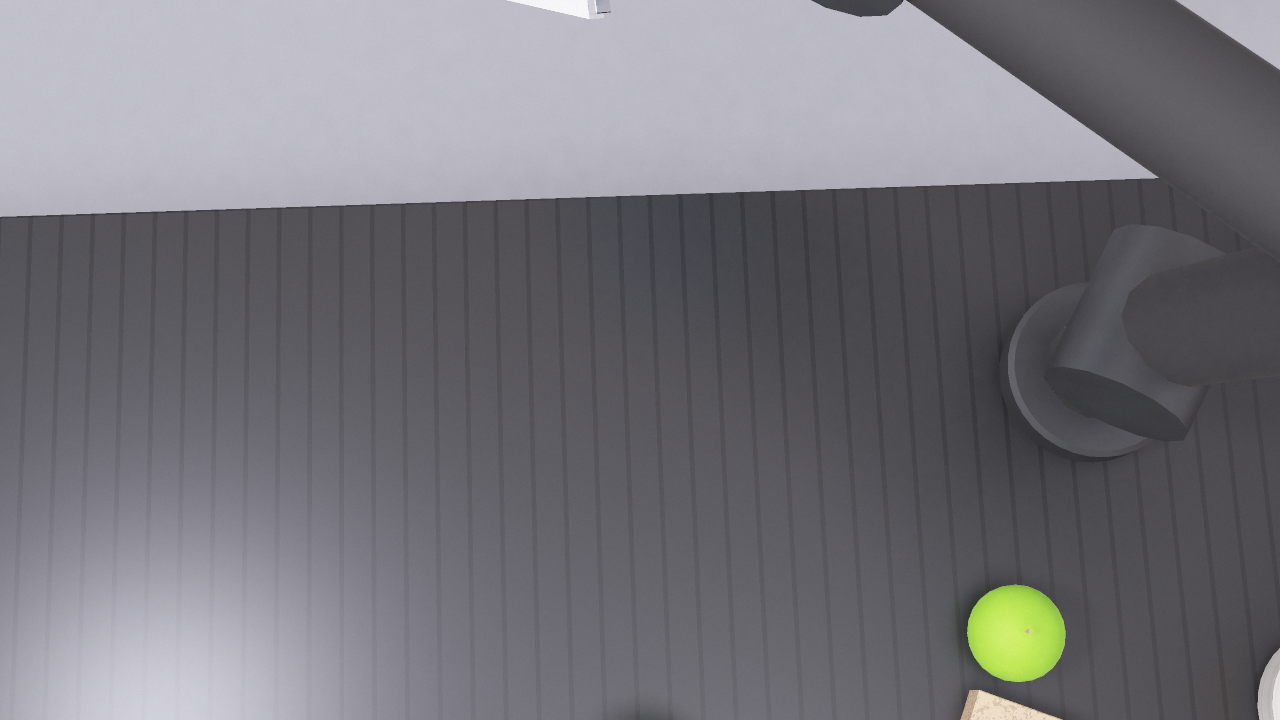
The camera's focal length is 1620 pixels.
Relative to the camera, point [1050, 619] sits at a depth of 43.6in.
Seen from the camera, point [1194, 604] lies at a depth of 46.0in.
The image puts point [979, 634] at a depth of 43.9in.
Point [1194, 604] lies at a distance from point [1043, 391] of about 7.4in.
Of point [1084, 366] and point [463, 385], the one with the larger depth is point [463, 385].
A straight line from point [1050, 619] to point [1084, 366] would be 7.8in long.
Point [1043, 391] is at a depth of 45.7in.
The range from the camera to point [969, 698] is 45.0in.
